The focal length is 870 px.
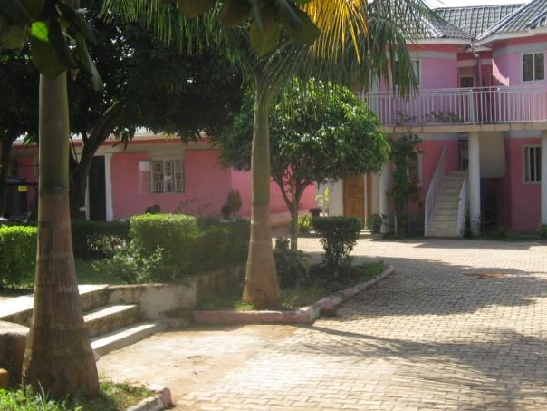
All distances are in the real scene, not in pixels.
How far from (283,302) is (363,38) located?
3756 millimetres

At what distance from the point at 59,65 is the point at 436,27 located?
81.1ft

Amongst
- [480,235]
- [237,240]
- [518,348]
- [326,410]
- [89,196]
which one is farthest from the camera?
[89,196]

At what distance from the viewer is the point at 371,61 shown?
11.4 meters

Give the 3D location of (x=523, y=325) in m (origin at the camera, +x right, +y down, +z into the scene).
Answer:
(3.20, 1.53, 11.10)

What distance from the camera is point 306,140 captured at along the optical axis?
1671 cm

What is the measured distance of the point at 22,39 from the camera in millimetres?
3880

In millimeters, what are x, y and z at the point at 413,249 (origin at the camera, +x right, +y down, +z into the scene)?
(3599, 1142, 22343)

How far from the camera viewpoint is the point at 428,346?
9.78 meters

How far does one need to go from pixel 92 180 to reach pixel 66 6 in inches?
1162

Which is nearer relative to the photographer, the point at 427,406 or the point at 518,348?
the point at 427,406

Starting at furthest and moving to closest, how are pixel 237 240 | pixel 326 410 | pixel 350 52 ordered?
1. pixel 237 240
2. pixel 350 52
3. pixel 326 410

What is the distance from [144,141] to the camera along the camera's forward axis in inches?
1168

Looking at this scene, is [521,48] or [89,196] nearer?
[521,48]

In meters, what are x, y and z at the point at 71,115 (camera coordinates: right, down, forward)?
(-3.78, -1.67, 16.21)

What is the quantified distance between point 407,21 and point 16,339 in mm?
6639

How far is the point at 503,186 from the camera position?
28.5 metres

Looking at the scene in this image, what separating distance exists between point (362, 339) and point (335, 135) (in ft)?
23.8

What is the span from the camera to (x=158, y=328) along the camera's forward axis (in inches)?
426

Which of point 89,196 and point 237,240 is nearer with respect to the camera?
point 237,240

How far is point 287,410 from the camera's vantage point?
7.10 meters

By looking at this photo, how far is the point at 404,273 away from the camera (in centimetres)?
1701

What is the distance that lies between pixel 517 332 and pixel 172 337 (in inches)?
165
